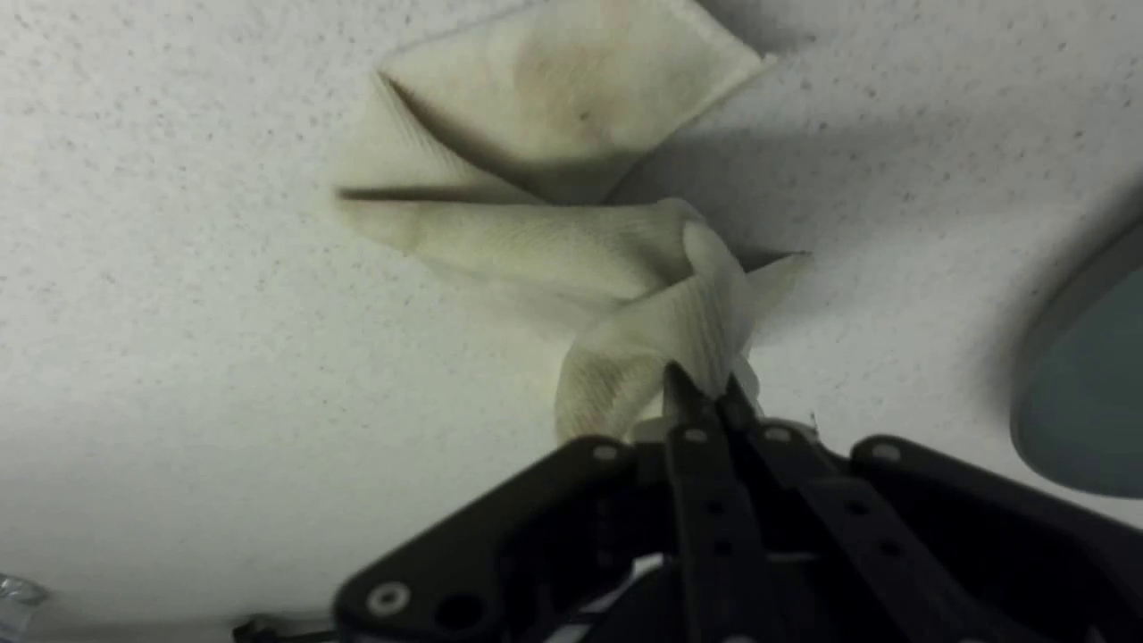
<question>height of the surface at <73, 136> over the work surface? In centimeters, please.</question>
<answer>0.0 cm</answer>
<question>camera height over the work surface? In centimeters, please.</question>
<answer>19.6 cm</answer>
